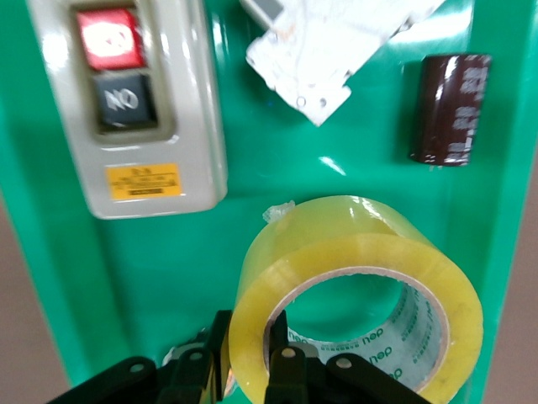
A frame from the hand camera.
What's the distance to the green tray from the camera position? 20.7 centimeters
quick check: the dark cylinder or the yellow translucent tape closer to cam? the yellow translucent tape
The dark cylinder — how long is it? 5.0 centimeters
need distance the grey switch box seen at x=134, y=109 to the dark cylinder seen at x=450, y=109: 13.9 centimeters
